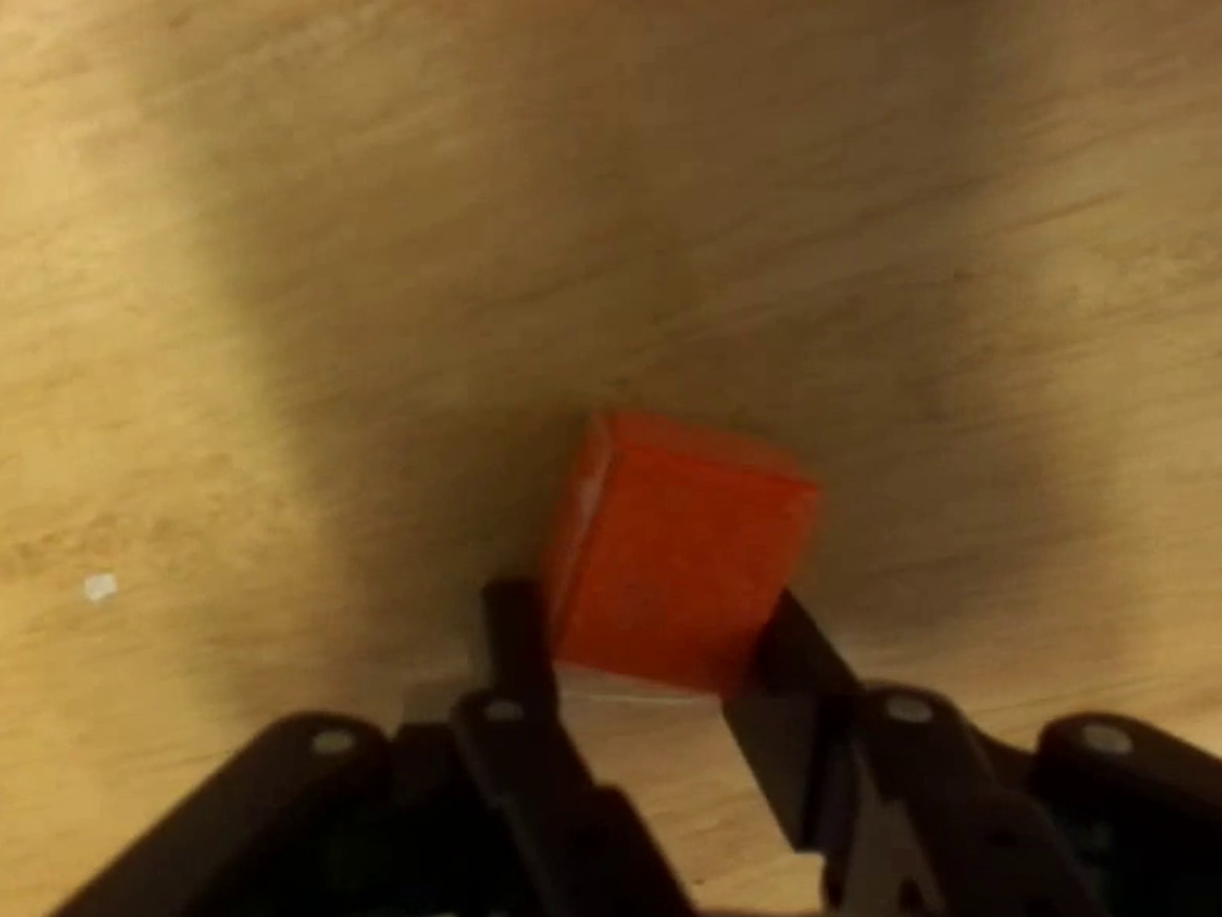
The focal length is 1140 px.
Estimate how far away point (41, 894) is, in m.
0.19
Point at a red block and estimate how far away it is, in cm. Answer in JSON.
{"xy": [688, 509], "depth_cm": 14.3}
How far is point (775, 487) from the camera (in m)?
0.14
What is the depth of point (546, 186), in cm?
14.1
